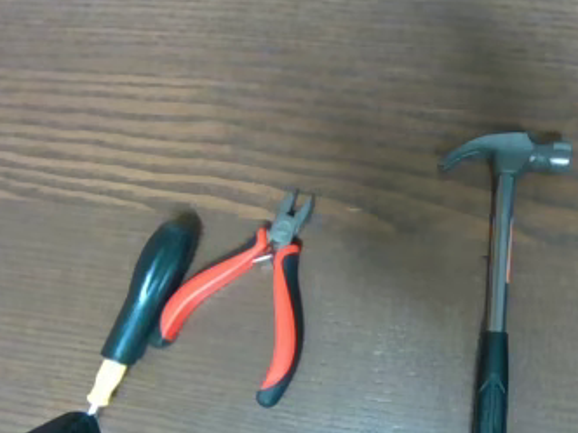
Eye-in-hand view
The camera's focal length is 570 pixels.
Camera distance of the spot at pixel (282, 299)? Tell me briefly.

Close to 11.4 in.

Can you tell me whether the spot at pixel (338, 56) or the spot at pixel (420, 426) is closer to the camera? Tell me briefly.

It's the spot at pixel (420, 426).

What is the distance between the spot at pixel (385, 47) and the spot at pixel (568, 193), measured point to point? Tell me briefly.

I'd say 5.1 in.

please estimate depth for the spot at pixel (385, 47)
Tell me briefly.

It's 12.7 in away.

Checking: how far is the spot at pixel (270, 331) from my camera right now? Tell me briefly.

About 11.7 in from the camera.

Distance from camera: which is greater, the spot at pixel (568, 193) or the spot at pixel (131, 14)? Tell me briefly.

The spot at pixel (131, 14), it's more distant.

